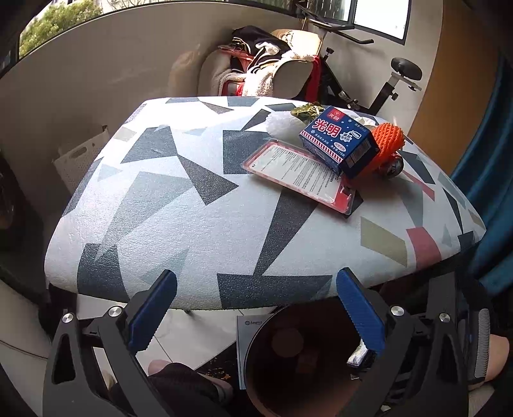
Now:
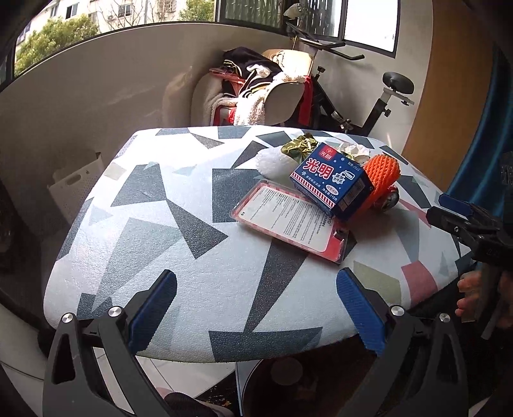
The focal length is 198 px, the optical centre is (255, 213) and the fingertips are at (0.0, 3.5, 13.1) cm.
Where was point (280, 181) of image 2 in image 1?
[289, 141]
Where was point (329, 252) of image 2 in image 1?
[337, 204]
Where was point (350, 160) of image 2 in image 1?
[357, 122]
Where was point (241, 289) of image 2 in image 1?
[251, 233]
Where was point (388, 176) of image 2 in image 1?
[393, 141]
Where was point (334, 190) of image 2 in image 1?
[342, 147]
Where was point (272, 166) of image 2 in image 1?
[281, 128]
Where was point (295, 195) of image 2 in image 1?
[304, 154]
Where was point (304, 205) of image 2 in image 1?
[312, 163]
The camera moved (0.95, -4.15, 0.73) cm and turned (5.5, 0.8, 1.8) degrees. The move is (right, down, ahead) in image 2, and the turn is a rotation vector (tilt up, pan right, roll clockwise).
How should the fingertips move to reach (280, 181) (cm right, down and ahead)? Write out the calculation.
Same point in image 1: (289, 141)
Lens distortion: too large to triangulate
Depth by eye ~ 34.0 cm
Right of the camera = (x - centre x) * depth / focal length = (280 - 255) * 34.0 / 198 = 4.3 cm
Down from the camera = (y - centre y) * depth / focal length = (181 - 213) * 34.0 / 198 = -5.5 cm
Offset = (right, down, depth) - fingertips = (4.3, -5.5, 34.0) - (0.0, 3.5, 13.1) = (4.3, -9.0, 20.9) cm
Between the fingers? no
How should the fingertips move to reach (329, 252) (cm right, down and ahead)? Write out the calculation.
Same point in image 1: (337, 204)
Lens distortion: too large to triangulate
Depth by eye ~ 23.9 cm
Right of the camera ~ 9.5 cm
Down from the camera ~ 5.1 cm
Offset = (right, down, depth) - fingertips = (9.5, 5.1, 23.9) - (0.0, 3.5, 13.1) = (9.5, 1.6, 10.8) cm
Between the fingers? no
